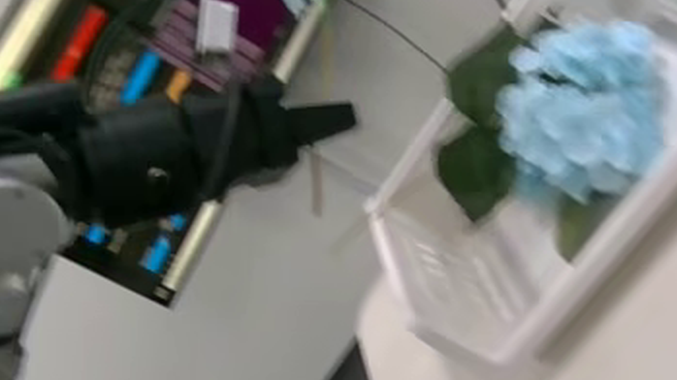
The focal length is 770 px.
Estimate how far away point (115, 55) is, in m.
1.80
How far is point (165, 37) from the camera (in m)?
1.84
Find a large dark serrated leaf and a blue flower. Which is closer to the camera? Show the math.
Large dark serrated leaf: pixel (476, 173), depth ≈ 73.1 cm
Blue flower: pixel (582, 111), depth ≈ 62.8 cm
Depths: 62.8 < 73.1
Answer: blue flower
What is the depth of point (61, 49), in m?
1.79
